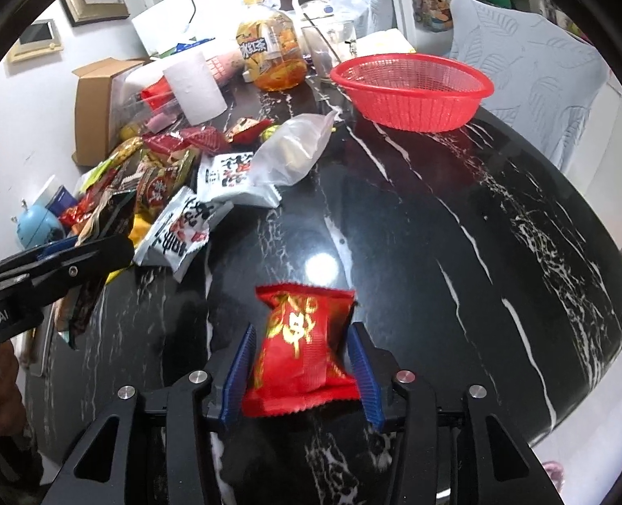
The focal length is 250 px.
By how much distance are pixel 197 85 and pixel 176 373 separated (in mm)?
411

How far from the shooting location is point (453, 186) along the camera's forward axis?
6.70 inches

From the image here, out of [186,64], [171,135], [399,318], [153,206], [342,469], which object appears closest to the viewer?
[342,469]

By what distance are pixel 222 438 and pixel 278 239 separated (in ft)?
0.439

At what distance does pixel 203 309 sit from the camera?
0.507 ft

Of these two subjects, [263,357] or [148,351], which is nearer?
[263,357]

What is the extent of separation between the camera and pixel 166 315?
15.9cm

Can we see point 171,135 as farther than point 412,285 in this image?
Yes

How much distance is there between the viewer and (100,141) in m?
0.381

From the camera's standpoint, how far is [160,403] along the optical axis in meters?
0.057

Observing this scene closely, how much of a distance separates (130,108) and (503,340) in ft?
2.284

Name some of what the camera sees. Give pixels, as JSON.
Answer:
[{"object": "cardboard box", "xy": [94, 102]}, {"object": "red mesh basket", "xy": [412, 90]}, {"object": "clear plastic bag", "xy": [294, 155]}, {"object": "pale chair", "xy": [531, 57]}]

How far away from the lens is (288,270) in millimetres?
158

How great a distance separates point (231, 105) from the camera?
390 millimetres

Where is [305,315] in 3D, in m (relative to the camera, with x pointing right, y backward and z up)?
(-0.002, -0.103, -0.026)

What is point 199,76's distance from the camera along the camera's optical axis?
0.306m

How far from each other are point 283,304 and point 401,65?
1.130ft

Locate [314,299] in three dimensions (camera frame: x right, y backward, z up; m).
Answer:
(0.002, -0.109, -0.021)
